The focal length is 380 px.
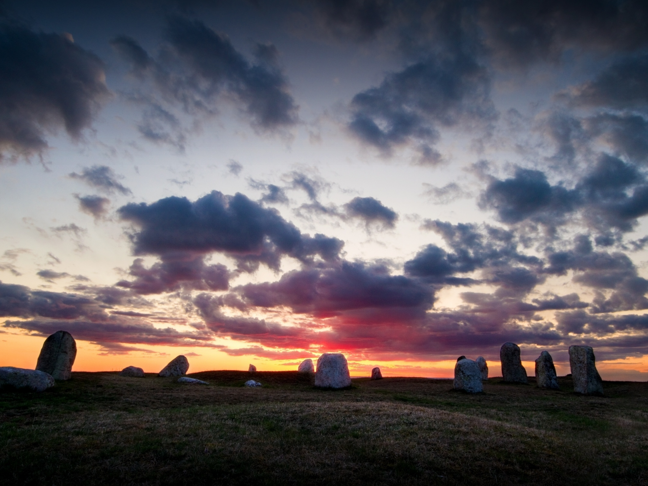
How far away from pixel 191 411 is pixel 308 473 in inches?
416

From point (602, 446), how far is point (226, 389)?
23.6 meters

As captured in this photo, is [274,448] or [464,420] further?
[464,420]

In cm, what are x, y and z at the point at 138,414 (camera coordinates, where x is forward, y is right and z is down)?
(1717, -836, 772)

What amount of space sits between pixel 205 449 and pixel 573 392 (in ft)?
118

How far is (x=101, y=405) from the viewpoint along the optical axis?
66.1 ft

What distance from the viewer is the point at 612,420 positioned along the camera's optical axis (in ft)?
66.6

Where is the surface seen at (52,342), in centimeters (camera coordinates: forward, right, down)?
(2811, -1999, 731)

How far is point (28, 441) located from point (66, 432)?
1.25 m

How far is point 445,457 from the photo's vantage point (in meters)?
11.1

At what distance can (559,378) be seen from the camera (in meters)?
48.6

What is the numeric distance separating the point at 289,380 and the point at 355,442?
27083mm

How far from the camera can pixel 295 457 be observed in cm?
1078

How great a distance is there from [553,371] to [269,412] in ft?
111

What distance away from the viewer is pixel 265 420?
15664 millimetres

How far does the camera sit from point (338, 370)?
33125mm

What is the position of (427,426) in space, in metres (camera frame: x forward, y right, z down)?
(14.63, 3.98, 7.02)

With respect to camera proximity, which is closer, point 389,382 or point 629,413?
point 629,413

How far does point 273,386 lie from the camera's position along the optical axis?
33688 millimetres

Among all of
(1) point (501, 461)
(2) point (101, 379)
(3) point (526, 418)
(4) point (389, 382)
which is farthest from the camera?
(4) point (389, 382)

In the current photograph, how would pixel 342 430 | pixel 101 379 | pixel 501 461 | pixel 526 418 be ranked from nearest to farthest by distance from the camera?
pixel 501 461 → pixel 342 430 → pixel 526 418 → pixel 101 379

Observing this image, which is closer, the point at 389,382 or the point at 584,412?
the point at 584,412

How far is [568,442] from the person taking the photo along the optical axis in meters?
14.6
